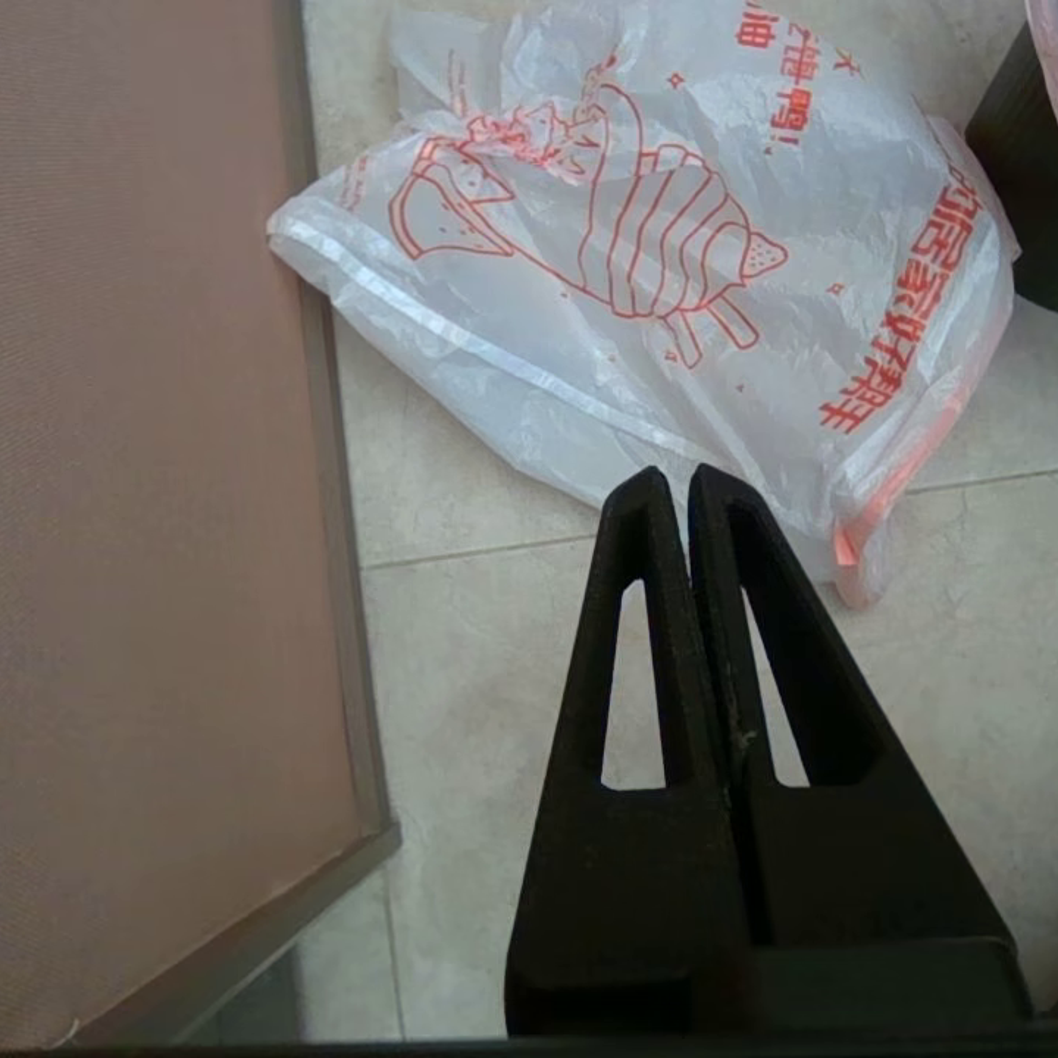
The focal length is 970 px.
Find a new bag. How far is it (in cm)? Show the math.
Pixel: (661, 279)
Opposite edges: (394, 127), (975, 390)
Apparent span = √((975 - 394)² + (390 - 127)²) = 638 px
Physical span ≈ 39.9 cm
Distance from the camera = focal length · physical span / apparent span = 970 · 39.9 / 638 = 60.7 cm
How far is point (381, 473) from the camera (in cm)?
68.5
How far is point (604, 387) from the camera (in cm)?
64.4
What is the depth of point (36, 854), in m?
0.32
